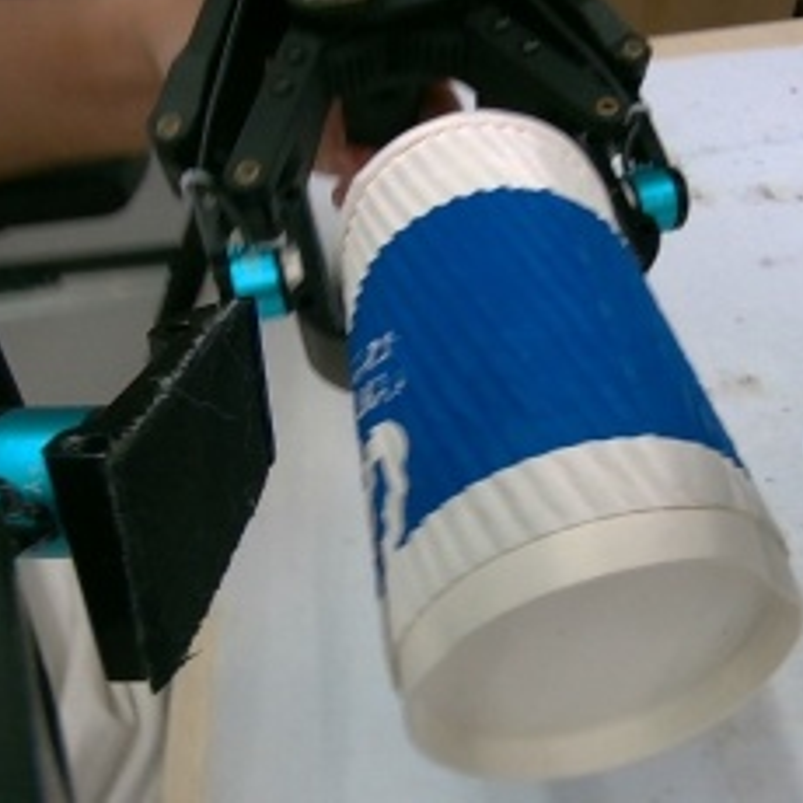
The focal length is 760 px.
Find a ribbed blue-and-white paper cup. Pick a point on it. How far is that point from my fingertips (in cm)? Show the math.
Where the fingertips would meet: at (542, 427), depth ≈ 11.2 cm
Ribbed blue-and-white paper cup: at (591, 602), depth ≈ 8.7 cm
Forward = object depth − fingertip depth = 8.7 − 11.2 = -2.5 cm
Right of the fingertips ≈ 0.4 cm
Down from the fingertips ≈ 1.9 cm
Total distance = √(forward² + right² + down²) = √((-2.5)² + 0.4² + 1.9²) = 3.2 cm
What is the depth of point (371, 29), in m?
0.184
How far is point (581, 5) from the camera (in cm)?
18.3
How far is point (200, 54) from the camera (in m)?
0.168
